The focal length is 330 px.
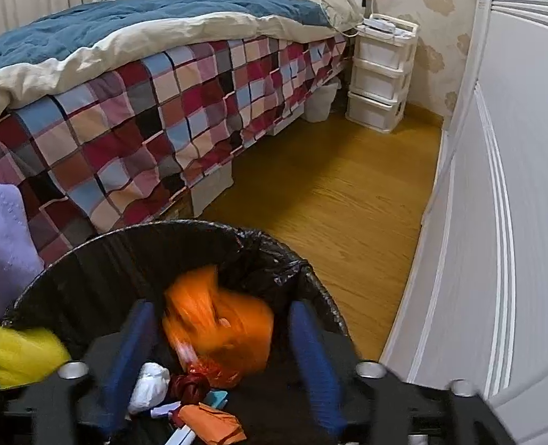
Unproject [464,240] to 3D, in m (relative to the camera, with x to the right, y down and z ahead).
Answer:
(0.315, 0.028, 0.473)

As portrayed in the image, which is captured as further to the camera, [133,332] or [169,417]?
[169,417]

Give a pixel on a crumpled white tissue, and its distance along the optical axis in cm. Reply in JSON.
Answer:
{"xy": [149, 386], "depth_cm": 26.8}

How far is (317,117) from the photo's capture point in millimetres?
1578

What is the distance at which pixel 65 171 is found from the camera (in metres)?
0.46

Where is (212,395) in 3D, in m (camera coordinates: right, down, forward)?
(-0.054, 0.165, 0.278)

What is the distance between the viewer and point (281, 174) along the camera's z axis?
129.5 cm

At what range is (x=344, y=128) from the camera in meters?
1.61

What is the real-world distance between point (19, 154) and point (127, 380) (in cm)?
47.8

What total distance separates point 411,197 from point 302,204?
1.530ft

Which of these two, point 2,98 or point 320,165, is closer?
point 2,98

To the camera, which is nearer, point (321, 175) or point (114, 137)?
point (114, 137)

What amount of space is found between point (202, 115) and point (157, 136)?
146 millimetres

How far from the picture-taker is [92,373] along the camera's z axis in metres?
0.07

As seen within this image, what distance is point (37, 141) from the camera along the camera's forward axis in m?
0.40

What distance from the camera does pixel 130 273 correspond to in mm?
281

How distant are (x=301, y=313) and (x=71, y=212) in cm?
52.9

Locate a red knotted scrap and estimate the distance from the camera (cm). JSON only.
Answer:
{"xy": [191, 386], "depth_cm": 27.2}

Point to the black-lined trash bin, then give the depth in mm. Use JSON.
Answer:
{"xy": [95, 250], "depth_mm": 262}

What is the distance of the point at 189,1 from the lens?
908mm

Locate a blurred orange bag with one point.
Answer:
(223, 324)
